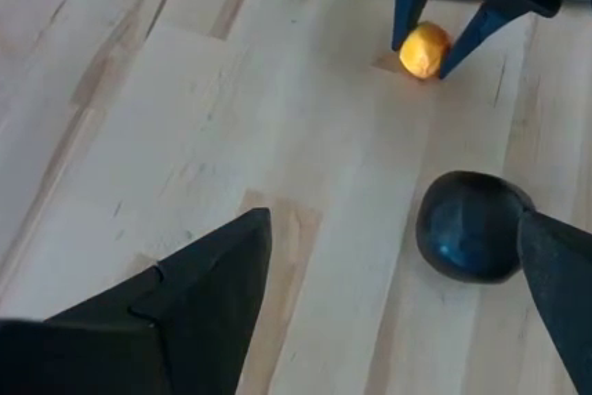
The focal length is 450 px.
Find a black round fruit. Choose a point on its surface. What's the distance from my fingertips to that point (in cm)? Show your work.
Where the fingertips would meet: pixel (397, 228), depth ≈ 11.0 cm
Black round fruit: pixel (469, 225), depth ≈ 19.6 cm
Ahead = object depth - fingertip depth = 19.6 - 11.0 = 8.6 cm
Right of the fingertips ≈ 4.0 cm
Down from the fingertips ≈ 1.4 cm
Distance = √(ahead² + right² + down²) = √(8.6² + 4.0² + 1.4²) = 9.6 cm
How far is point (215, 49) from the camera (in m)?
0.263
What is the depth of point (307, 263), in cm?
23.0
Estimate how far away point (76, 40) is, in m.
0.257
